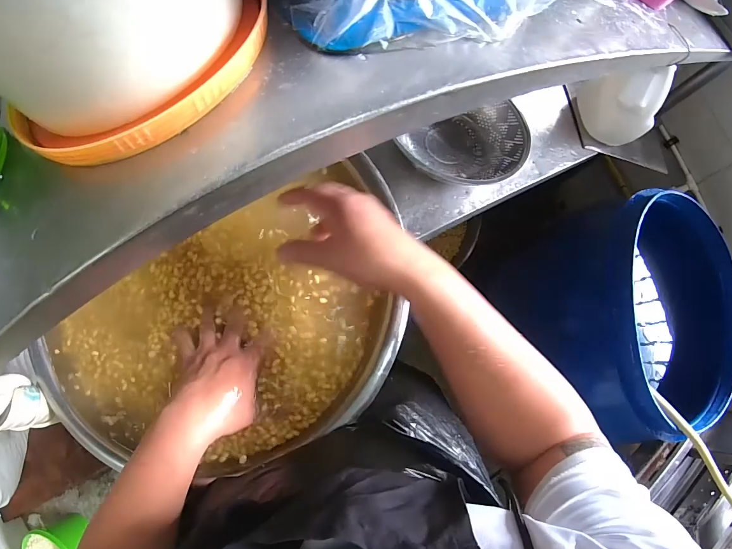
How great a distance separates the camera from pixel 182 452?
31.8cm

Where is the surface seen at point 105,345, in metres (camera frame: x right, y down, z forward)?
(-0.333, 0.081, 0.415)

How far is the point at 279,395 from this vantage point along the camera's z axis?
1.402ft

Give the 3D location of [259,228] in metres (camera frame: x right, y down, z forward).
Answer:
(-0.129, -0.058, 0.464)

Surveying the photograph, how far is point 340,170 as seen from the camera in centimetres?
48.8

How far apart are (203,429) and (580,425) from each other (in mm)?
366

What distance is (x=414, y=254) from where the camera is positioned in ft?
1.114

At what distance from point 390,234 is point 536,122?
0.610m

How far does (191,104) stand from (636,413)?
0.753 m

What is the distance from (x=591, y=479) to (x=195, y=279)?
453 mm

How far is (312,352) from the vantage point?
1.482 ft

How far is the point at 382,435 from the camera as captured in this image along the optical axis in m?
0.429

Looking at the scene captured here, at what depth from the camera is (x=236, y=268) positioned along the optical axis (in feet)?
1.465

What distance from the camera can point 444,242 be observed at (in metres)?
1.201

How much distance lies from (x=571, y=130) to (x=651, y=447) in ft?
2.577

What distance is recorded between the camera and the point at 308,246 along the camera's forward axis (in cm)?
34.8

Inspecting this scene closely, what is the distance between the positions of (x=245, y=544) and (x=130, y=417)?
0.326 meters

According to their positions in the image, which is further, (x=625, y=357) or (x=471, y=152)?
(x=471, y=152)

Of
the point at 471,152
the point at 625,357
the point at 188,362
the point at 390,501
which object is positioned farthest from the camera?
the point at 471,152

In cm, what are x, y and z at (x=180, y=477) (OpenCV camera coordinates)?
(-18.1, 19.3, 31.2)

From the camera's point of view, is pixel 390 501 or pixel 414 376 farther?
pixel 414 376

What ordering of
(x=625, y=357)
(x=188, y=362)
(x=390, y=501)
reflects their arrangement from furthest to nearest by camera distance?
(x=625, y=357), (x=188, y=362), (x=390, y=501)
